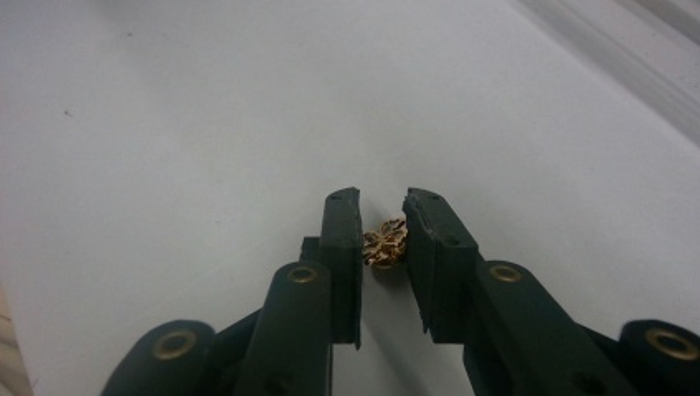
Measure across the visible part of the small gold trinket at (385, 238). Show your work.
True size ≈ 1.3 cm
Edge pixels: (385, 221), (385, 268)
Apparent size = 268 − 221 = 47 px
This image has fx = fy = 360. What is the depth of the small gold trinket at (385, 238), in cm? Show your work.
Distance = focal length × true size ÷ apparent size = 360 × 1.3 ÷ 47 = 10.0 cm
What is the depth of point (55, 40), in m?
0.15
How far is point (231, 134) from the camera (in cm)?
13.1
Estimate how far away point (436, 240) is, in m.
0.07
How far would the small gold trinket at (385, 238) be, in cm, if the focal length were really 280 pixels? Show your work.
Distance = focal length × true size ÷ apparent size = 280 × 1.3 ÷ 47 = 7.7 cm
